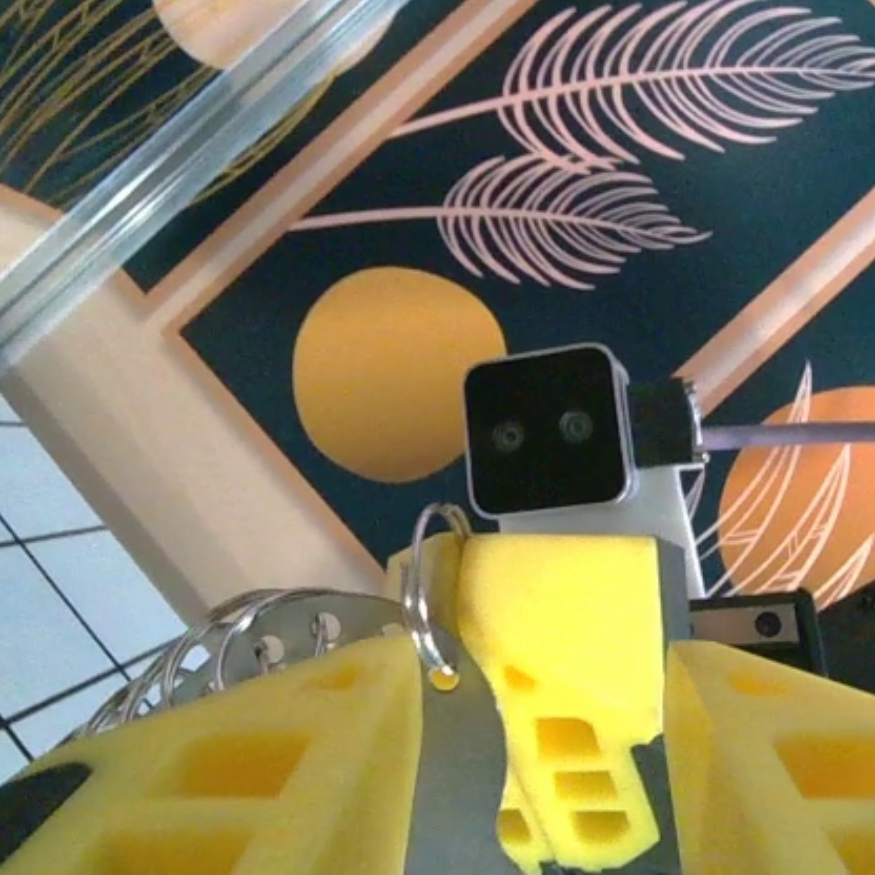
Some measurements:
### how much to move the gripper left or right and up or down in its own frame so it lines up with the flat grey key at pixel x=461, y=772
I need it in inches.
0.5 in to the left, 1.5 in down

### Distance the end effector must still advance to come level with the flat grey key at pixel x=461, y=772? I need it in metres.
approximately 0.017 m

